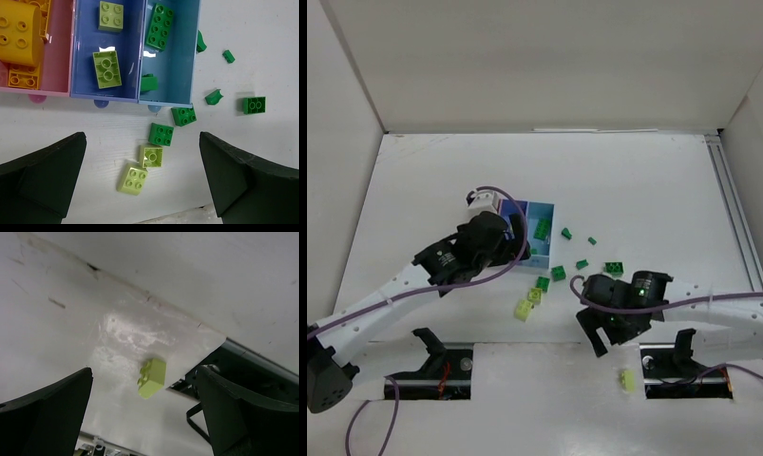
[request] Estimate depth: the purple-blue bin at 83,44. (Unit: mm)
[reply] around 265 mm
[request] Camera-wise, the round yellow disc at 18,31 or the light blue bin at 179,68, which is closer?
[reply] the round yellow disc
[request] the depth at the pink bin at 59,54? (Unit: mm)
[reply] around 255 mm
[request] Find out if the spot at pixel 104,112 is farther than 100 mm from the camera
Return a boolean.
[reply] true
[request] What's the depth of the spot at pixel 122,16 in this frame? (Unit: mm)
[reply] around 261 mm
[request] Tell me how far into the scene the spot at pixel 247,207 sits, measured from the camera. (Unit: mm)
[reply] around 77 mm
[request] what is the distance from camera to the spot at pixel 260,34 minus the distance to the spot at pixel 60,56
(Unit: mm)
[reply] around 124 mm
